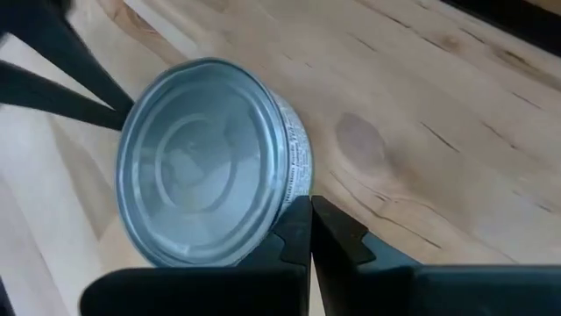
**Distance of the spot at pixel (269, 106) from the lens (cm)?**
approx. 10.4cm

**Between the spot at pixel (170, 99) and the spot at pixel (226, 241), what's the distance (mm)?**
approx. 63mm

